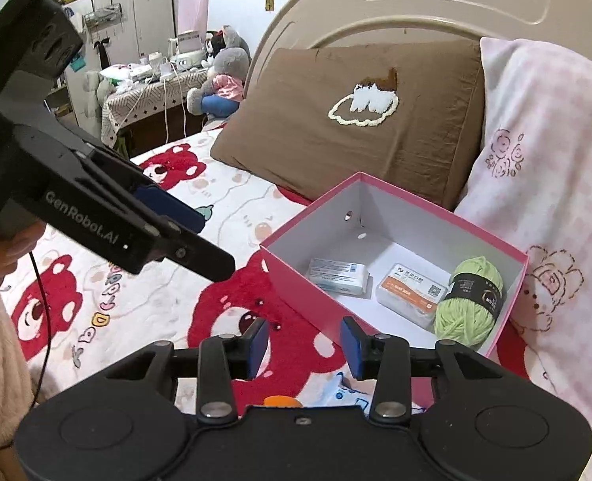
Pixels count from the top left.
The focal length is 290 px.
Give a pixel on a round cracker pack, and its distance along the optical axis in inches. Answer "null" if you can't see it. null
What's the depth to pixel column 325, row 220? Around 17.1 inches.
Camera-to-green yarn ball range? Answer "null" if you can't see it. The depth is 11.7 inches.
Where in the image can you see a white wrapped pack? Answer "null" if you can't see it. column 337, row 274
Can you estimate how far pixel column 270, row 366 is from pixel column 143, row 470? It's about 13.3 inches.
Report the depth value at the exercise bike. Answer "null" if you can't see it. null
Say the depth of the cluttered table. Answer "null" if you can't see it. It's 43.0 inches away.
